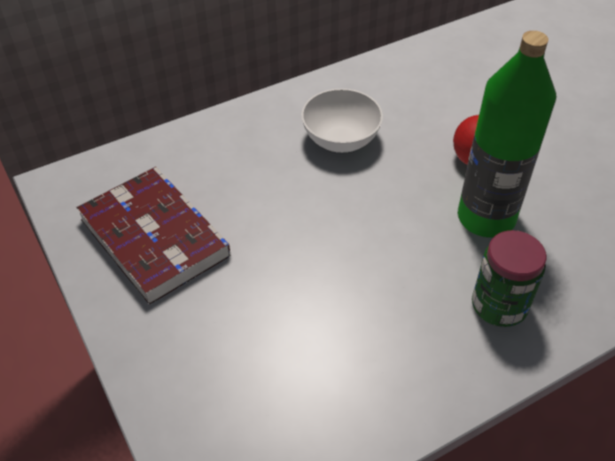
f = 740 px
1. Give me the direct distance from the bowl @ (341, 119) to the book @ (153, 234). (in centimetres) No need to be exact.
approximately 38 cm
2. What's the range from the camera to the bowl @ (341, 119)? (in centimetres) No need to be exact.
approximately 122 cm
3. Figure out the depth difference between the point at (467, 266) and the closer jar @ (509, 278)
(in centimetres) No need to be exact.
approximately 14 cm
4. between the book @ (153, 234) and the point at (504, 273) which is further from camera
the book @ (153, 234)
